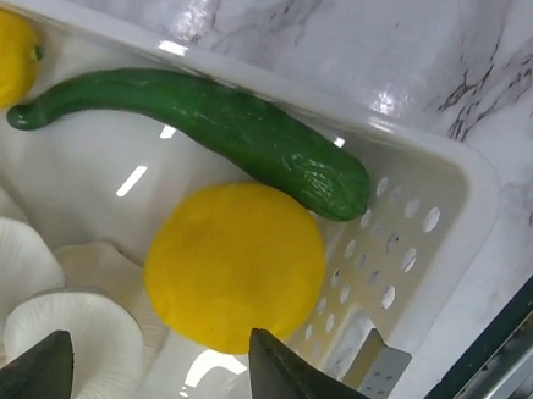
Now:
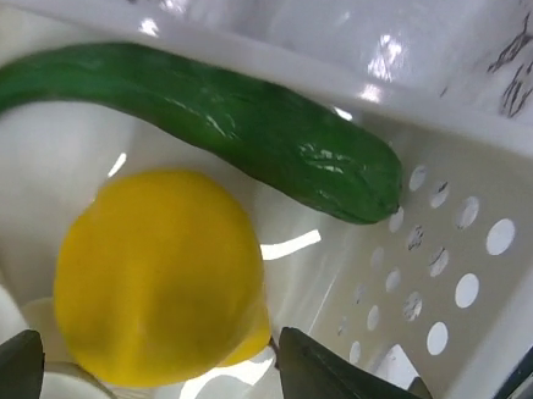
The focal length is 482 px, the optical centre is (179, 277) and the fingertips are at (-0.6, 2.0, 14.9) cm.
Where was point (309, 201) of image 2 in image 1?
[298, 199]
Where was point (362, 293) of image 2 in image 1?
[338, 276]
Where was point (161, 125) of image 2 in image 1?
[188, 131]
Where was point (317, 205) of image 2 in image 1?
[305, 203]
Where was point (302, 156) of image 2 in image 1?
[294, 163]
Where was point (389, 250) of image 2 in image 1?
[359, 241]
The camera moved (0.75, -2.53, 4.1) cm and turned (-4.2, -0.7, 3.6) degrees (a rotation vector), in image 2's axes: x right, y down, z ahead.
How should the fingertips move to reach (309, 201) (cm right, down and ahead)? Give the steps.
Match in image 1: (298, 199)
Lens distortion: small
Without the rotation = (298, 199) rotated by (4.2, 0.7, -3.6) degrees = (300, 154)
Disparity in y = 154 - 201 = -47 px
Pixels from centre = 154 - 277 = -123 px
Depth = (focal length * move down - pixels from centre * move ahead) / disparity = (482 * (-2.53) - (-123) * 4.1) / (-47) = (-1219.46 - (-504.3)) / (-47) = -715.16 / (-47) = 15.2 cm
Right of the camera = (x - centre x) * depth / focal length = (309 - 179) * 15.2 / 482 = 4.1 cm
Down from the camera = (y - centre y) * depth / focal length = (201 - 277) * 15.2 / 482 = -2.4 cm
Offset = (right, down, depth) - fingertips = (4.1, -2.4, 15.2) - (-0.6, 2.0, 14.9) = (4.7, -4.4, 0.3) cm
Is that point where the fingertips would close? no
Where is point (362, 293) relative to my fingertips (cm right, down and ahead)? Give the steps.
Match in image 1: (338, 276)
Lens distortion: small
Without the rotation = (338, 276) rotated by (4.2, 0.7, -3.6) degrees = (344, 230)
Disparity in y = 230 - 293 = -63 px
Pixels from centre = 230 - 277 = -47 px
Depth = (focal length * move down - pixels from centre * move ahead) / disparity = (482 * (-2.53) - (-47) * 4.1) / (-63) = (-1219.46 - (-192.7)) / (-63) = -1026.76 / (-63) = 16.3 cm
Right of the camera = (x - centre x) * depth / focal length = (362 - 179) * 16.3 / 482 = 6.2 cm
Down from the camera = (y - centre y) * depth / focal length = (293 - 277) * 16.3 / 482 = 0.5 cm
Offset = (right, down, depth) - fingertips = (6.2, 0.5, 16.3) - (-0.6, 2.0, 14.9) = (6.8, -1.5, 1.4) cm
Is that point where the fingertips would close? no
